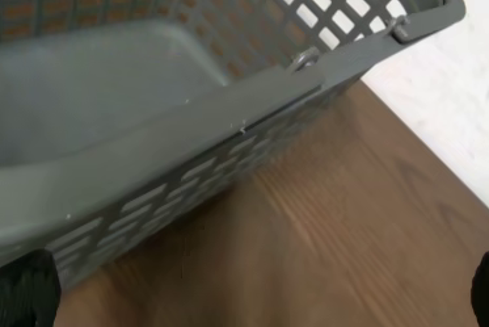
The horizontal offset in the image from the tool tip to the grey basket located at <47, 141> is 193 millimeters left.
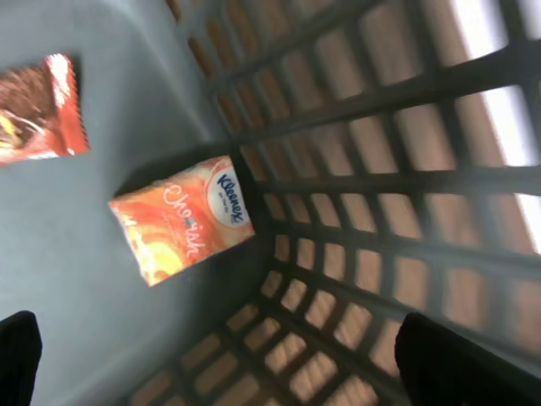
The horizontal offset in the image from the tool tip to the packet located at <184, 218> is 20 millimeters left.
